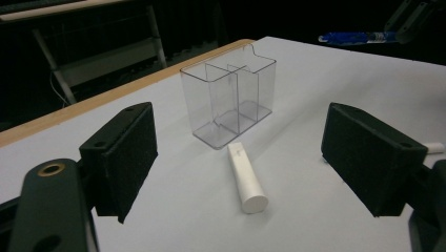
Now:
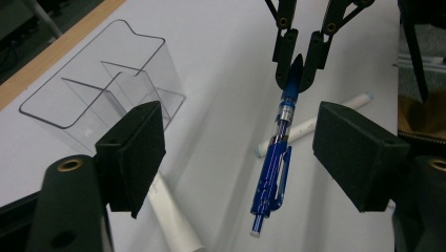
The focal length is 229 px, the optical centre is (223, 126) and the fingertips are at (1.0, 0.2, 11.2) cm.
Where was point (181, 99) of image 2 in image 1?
[268, 112]
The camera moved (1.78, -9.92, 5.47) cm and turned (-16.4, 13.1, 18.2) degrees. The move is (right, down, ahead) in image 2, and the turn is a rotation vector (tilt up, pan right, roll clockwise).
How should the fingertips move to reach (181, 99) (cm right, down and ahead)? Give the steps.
Same point in image 1: (268, 112)
Lens distortion: small
Without the rotation = (268, 112) rotated by (16.4, -13.1, -18.2) degrees = (199, 39)
Disparity in y = 39 − 99 = -60 px
Pixels from centre = 39 − 126 = -87 px
Depth = (focal length × move down − pixels from centre × move ahead) ÷ disparity = (229 × (-9.92) − (-87) × 5.47) ÷ (-60) = (-2271.68 − (-475.89)) ÷ (-60) = -1795.79 ÷ (-60) = 29.9 cm
Right of the camera = (x − centre x) × depth ÷ focal length = (181 − 223) × 29.9 ÷ 229 = -5.5 cm
Down from the camera = (y − centre y) × depth ÷ focal length = (99 − 126) × 29.9 ÷ 229 = -3.5 cm
From the fingertips = (right, down, depth) − fingertips = (-5.5, -3.5, 29.9) − (1.0, 0.2, 11.2) = (-6.5, -3.7, 18.7) cm
Between the fingers? no
